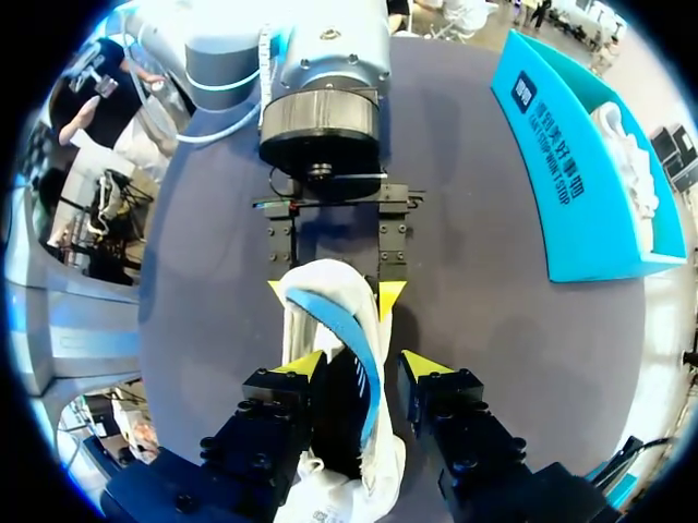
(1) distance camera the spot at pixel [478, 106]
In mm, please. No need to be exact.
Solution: 270
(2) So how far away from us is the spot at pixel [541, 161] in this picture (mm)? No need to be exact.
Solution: 205
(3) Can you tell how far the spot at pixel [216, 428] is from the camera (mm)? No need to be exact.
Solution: 212
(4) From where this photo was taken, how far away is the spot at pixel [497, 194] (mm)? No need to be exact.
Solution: 239
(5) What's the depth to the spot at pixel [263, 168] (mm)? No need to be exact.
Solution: 275
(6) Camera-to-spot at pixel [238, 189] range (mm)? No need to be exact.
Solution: 273
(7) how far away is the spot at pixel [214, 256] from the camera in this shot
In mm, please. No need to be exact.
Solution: 257
